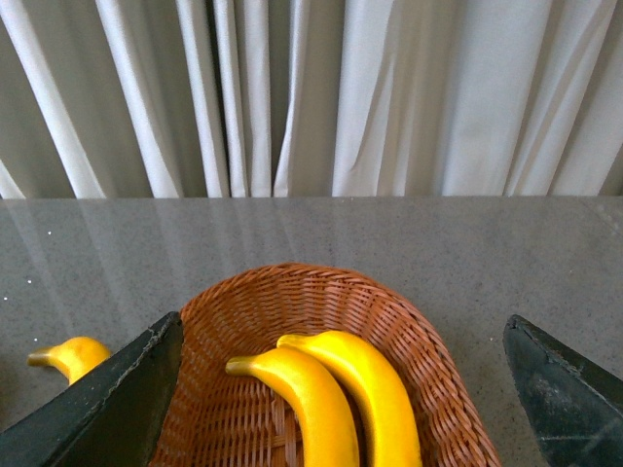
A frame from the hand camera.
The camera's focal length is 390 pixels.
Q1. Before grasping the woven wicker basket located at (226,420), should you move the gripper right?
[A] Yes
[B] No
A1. [B] No

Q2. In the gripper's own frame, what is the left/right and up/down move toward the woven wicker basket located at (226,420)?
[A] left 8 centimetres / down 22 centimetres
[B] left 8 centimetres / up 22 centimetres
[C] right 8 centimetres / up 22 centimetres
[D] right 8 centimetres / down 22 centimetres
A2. [A] left 8 centimetres / down 22 centimetres

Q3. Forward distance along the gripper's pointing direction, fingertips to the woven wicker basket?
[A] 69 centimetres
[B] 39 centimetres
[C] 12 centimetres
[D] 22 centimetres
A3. [C] 12 centimetres

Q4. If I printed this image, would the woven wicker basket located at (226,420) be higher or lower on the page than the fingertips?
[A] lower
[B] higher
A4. [A] lower

